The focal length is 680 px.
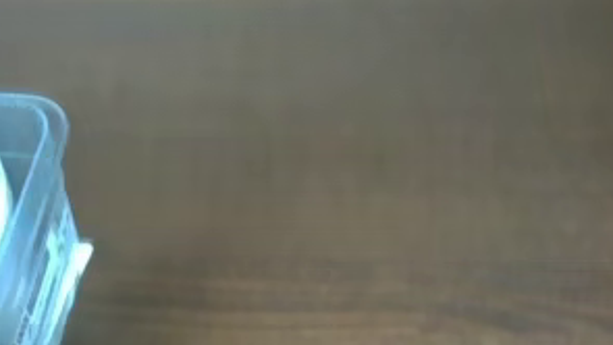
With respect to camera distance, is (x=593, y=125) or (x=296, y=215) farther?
(x=593, y=125)

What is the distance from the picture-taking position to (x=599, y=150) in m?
0.42

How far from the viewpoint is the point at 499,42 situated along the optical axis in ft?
1.59

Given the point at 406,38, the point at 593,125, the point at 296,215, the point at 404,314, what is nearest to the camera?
the point at 404,314

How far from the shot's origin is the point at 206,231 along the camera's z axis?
36.5cm

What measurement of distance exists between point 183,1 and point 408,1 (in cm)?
16.5

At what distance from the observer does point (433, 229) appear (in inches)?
14.74

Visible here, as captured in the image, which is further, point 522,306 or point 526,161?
point 526,161

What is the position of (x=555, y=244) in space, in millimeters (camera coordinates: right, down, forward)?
(134, 39, 372)

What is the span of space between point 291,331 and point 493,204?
0.14 meters

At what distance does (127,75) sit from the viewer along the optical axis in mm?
447

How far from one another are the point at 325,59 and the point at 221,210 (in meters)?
0.15

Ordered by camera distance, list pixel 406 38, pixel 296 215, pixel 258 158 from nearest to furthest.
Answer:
pixel 296 215
pixel 258 158
pixel 406 38

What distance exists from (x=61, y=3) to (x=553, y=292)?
1.271ft

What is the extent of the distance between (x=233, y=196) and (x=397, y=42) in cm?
17.6

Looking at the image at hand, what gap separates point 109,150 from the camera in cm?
40.2

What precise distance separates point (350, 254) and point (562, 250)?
11.4cm

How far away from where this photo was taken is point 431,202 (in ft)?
1.27

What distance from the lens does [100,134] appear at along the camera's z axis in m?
0.41

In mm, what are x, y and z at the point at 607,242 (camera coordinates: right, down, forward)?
(163, 38, 375)

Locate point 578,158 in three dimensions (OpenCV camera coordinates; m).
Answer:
(0.161, -0.007, 0.415)

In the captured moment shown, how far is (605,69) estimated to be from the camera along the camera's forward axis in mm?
471

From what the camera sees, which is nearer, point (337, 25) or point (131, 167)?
point (131, 167)
